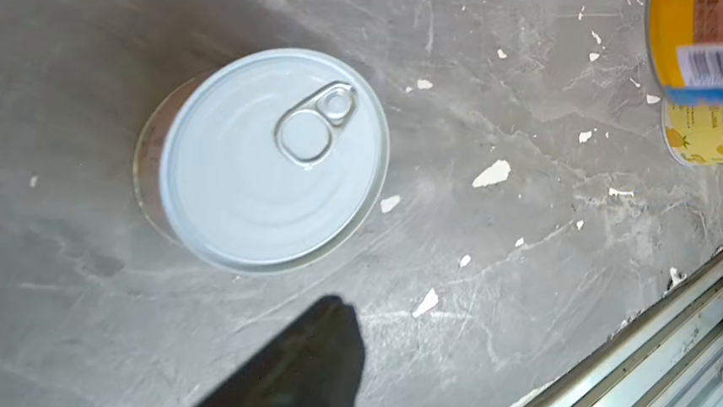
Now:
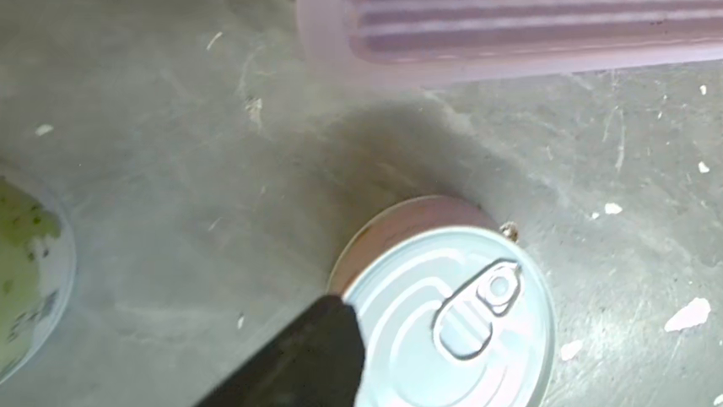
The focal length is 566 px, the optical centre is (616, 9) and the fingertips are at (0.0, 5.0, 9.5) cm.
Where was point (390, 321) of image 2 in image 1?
[233, 128]
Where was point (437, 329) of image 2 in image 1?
[280, 134]
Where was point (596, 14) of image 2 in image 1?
out of view
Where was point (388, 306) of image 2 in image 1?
[230, 115]
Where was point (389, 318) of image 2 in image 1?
[232, 126]
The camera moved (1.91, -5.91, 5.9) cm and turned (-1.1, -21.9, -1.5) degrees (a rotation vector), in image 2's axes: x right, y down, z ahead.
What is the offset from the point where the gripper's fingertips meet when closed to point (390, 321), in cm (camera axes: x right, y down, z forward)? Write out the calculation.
Same point in image 1: (233, 128)
Lens distortion: small
Without the rotation = (233, 128) rotated by (1.1, 21.9, 1.5) degrees = (492, 93)
Parallax in y = 93 - 321 = -228 px
Pixels from centre = 93 - 9 = 84 px
Depth = (focal length * move down - pixels from centre * move ahead) / parallax = (566 * (-5.91) - 84 * 5.9) / (-228) = (-3345.06 - 495.6) / (-228) = -3840.66 / (-228) = 16.8 cm
Right of the camera ~ -6.8 cm
Down from the camera ~ 8.6 cm
From the fingertips = (right, down, depth) - fingertips = (-6.8, 8.6, 16.8) - (0.0, 5.0, 9.5) = (-6.8, 3.6, 7.3) cm
If I closed now, would that point be between the fingertips? no
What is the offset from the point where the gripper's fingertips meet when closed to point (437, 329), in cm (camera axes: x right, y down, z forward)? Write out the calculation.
Same point in image 1: (280, 134)
Lens distortion: small
Without the rotation = (280, 134) rotated by (1.1, 21.9, 1.5) degrees = (527, 102)
Parallax in y = 102 - 329 = -227 px
Pixels from centre = 102 - 9 = 93 px
Depth = (focal length * move down - pixels from centre * move ahead) / parallax = (566 * (-5.91) - 93 * 5.9) / (-227) = (-3345.06 - 548.7) / (-227) = -3893.76 / (-227) = 17.2 cm
Right of the camera ~ -5.5 cm
Down from the camera ~ 9.1 cm
From the fingertips = (right, down, depth) - fingertips = (-5.5, 9.1, 17.2) - (0.0, 5.0, 9.5) = (-5.5, 4.1, 7.7) cm
If I closed now, would that point be between the fingertips? no
